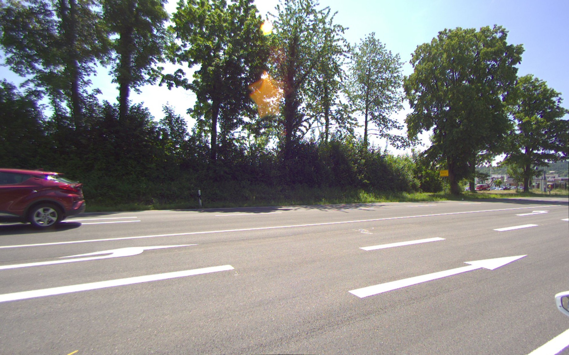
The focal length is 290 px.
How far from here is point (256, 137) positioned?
25713 mm

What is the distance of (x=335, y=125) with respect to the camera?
24398 mm

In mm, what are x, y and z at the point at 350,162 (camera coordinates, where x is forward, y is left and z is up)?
(27435, -5965, 1562)

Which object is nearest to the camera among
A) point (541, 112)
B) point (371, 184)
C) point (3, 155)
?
point (3, 155)

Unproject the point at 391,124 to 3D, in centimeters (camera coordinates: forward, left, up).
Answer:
(3010, -1083, 549)

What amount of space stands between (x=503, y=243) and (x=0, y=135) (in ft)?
70.2

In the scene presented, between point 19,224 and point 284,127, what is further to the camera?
point 284,127

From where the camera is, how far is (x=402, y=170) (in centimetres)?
3318

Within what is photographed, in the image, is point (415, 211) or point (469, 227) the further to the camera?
point (415, 211)

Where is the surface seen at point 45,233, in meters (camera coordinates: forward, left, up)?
(6.89, 5.69, -1.22)

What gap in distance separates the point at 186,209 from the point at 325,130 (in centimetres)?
1672

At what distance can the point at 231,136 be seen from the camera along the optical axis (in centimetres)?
2113

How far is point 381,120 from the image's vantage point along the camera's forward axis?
30250 millimetres

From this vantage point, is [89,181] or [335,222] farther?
[335,222]

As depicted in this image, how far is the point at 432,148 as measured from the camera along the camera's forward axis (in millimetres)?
34575

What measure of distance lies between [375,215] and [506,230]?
13.8 feet

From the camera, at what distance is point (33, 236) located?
654 cm

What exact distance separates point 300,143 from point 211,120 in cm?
755

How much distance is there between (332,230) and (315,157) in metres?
17.5

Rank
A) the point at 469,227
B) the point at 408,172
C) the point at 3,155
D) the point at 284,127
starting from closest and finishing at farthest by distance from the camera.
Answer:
the point at 469,227 → the point at 3,155 → the point at 284,127 → the point at 408,172

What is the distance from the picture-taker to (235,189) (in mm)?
20081

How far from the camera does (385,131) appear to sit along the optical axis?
31.9 m

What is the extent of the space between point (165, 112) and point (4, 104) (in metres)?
7.83
